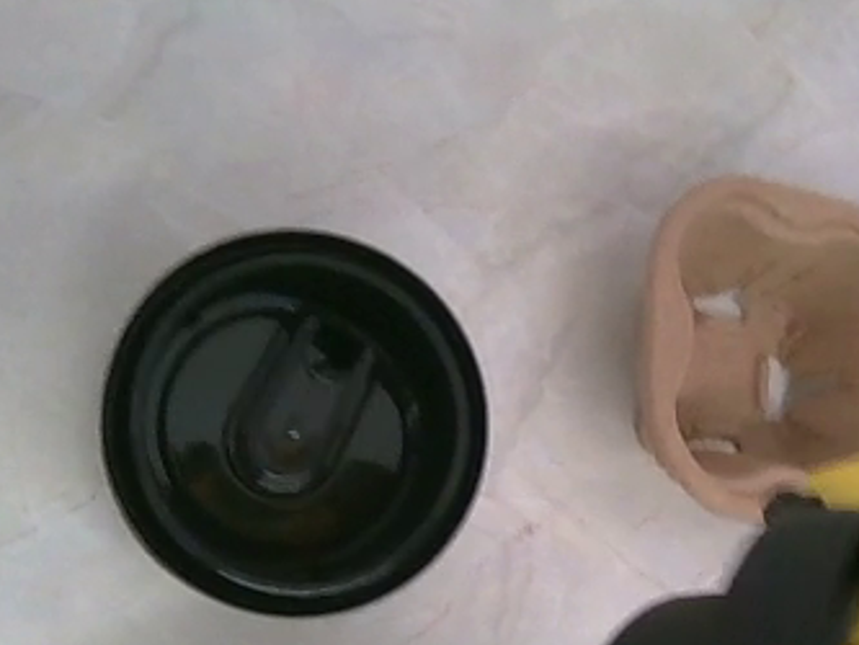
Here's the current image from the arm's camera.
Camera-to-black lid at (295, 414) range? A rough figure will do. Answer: 10 inches
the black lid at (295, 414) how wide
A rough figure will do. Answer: 3 inches
